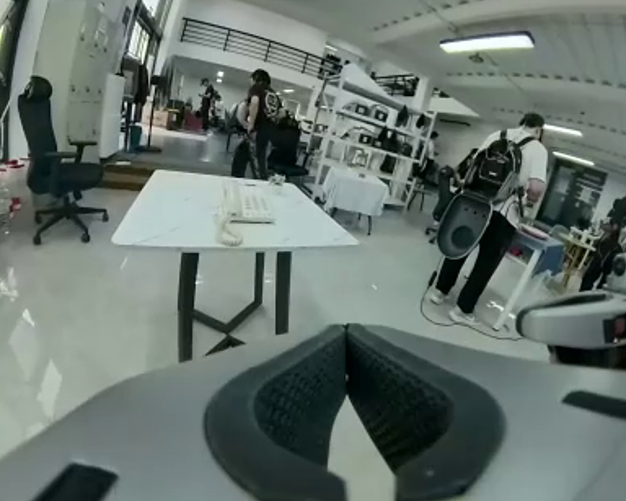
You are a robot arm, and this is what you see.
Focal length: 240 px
**Compared with the spot at (277,165), is the telephone at (248,206) farther from the camera?**
no

**please estimate depth for the spot at (424,221)
Use a full sentence.**
Seen from the camera, the spot at (424,221) lies at a depth of 4.18 m.

**depth from camera for the spot at (369,136)
Use a full sentence.**
The spot at (369,136) has a depth from the camera of 3.53 m.

**how far between the telephone at (248,206) and the spot at (369,136)
Use a full sentence.**
From the telephone at (248,206) to the spot at (369,136) it is 3.37 m.

**Which is at a greater distance from the camera, the spot at (473,20) or the spot at (294,167)? Use a full sentence.**
Comparing the spot at (473,20) with the spot at (294,167), the object at greater depth is the spot at (294,167).

**In this picture, how far from the camera is the spot at (542,108)? Use a full sentence.**
The distance from the camera to the spot at (542,108) is 3.17 m.

